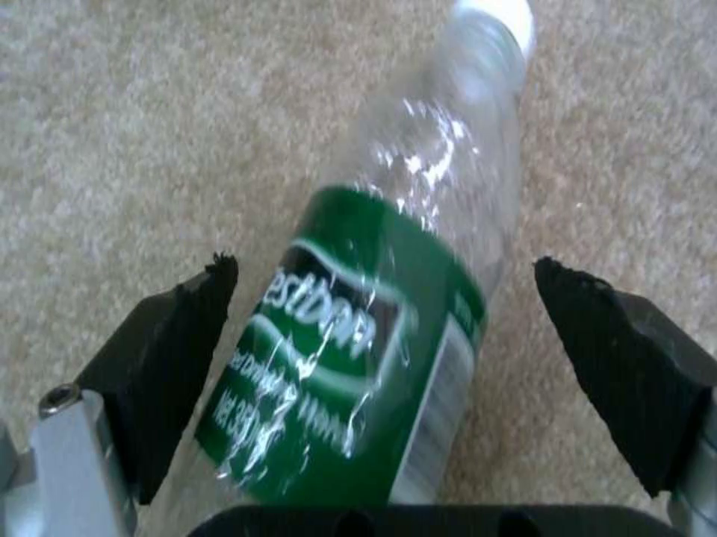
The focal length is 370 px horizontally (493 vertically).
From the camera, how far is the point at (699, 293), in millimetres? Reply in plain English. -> Seen from the camera, the point at (699, 293) lies at a depth of 133 millimetres.
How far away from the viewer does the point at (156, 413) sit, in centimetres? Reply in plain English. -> The depth of the point at (156, 413) is 7.8 centimetres.
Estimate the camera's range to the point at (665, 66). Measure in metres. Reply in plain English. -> The point at (665, 66) sits 0.165 metres from the camera.
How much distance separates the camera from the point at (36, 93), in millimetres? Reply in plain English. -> The point at (36, 93) lies at roughly 151 millimetres from the camera.
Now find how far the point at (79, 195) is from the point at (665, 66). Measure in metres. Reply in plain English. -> As the crow flies, the point at (665, 66) to the point at (79, 195) is 0.254 metres.
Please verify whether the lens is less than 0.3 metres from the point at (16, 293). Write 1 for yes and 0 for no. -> 1
